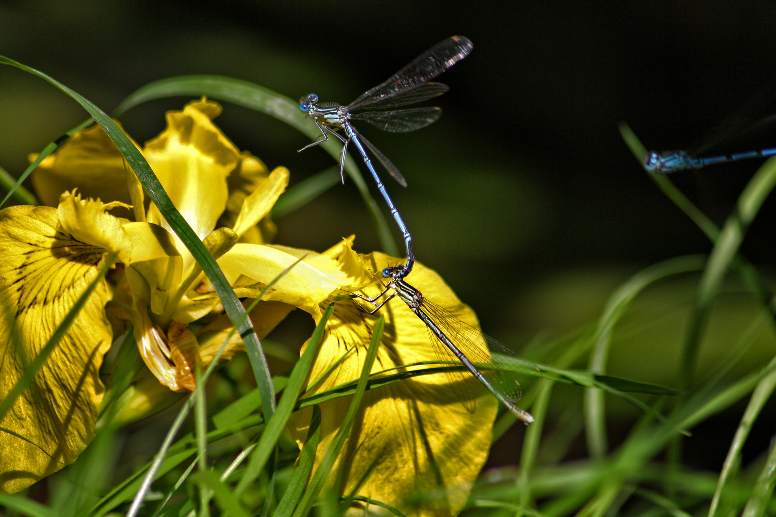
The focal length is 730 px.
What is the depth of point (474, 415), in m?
0.109
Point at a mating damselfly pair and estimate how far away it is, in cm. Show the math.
Pixel: (436, 318)
Edge pixels: (377, 85), (526, 423)
Span in pixels = sqrt((526 - 377)^2 + (423 - 85)^2) = 369 px
Physical span ≈ 6.2 cm
Distance = focal length * physical span / span in pixels = 730 * 6.2 / 369 = 12.3 cm
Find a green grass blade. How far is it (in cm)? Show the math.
Pixel: (269, 107)
Edge pixels: (160, 80), (397, 250)
Span in pixels = sqrt((397 - 160)^2 + (250 - 80)^2) = 292 px
Physical span ≈ 4.8 cm
Distance = focal length * physical span / span in pixels = 730 * 4.8 / 292 = 12.0 cm
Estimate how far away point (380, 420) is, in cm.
10.7
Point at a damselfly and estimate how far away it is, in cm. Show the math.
Pixel: (390, 119)
Edge pixels: (344, 180), (453, 36)
Span in pixels = sqrt((453 - 344)^2 + (180 - 36)^2) = 181 px
Physical span ≈ 3.6 cm
Distance = focal length * physical span / span in pixels = 730 * 3.6 / 181 = 14.5 cm
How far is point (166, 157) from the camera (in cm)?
12.2
